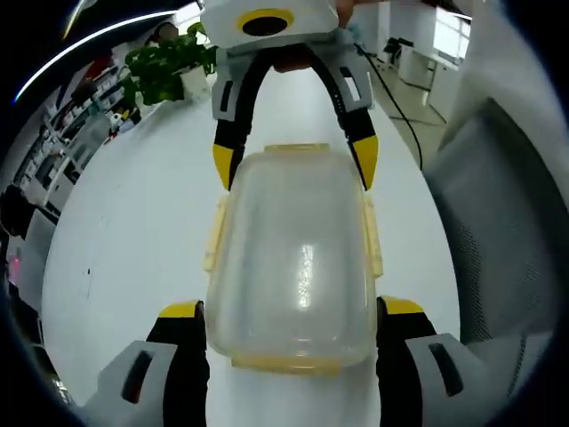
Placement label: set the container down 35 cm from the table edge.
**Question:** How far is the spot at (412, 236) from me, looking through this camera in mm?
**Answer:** 188 millimetres

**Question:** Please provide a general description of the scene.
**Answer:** A translucent plastic container with yellowish latches rests on a white table, surrounded by black, grey and yellow gripper fingers. The setting appears to be an office or laboratory, with a grey mesh surface on the right and cluttered workspaces in the background.

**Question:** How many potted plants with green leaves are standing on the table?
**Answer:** One potted plant.

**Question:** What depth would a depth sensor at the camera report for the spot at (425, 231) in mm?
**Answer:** 188 millimetres

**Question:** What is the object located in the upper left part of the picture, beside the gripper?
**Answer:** It is a leafy green plant in a light-coloured pot.

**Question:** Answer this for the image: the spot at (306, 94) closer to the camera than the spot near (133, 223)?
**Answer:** no

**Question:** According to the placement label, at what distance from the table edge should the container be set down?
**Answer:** The label states that the container should be set down 35 cm from the table edge.

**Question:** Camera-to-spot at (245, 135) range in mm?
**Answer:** 150 millimetres

